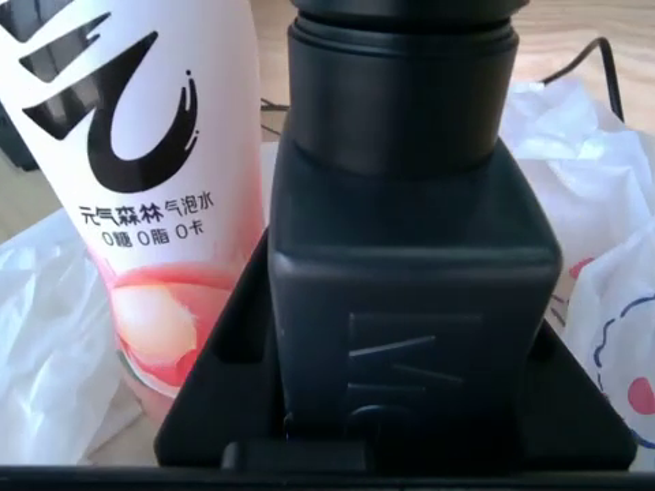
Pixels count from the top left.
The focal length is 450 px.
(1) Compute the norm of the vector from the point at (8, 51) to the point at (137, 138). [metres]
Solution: ~0.03 m
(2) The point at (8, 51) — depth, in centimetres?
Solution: ~9 cm
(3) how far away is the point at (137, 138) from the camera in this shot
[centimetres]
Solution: ~10 cm
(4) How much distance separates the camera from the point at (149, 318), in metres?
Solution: ~0.13 m
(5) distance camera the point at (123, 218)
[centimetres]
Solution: ~11 cm
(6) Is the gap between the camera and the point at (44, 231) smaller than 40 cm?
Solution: Yes
